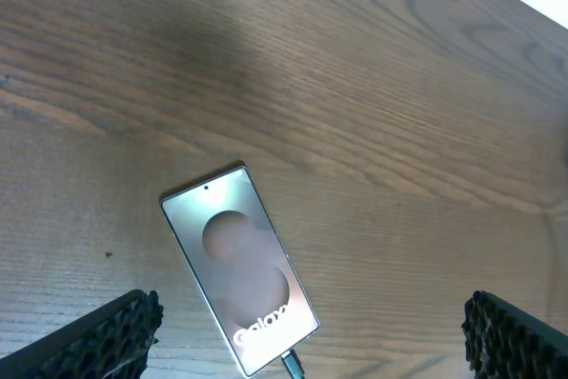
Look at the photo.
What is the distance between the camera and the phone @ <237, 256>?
0.294 m
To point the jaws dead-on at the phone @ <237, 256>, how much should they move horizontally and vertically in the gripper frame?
left 0.065 m, down 0.108 m
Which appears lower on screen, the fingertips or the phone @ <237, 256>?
the fingertips
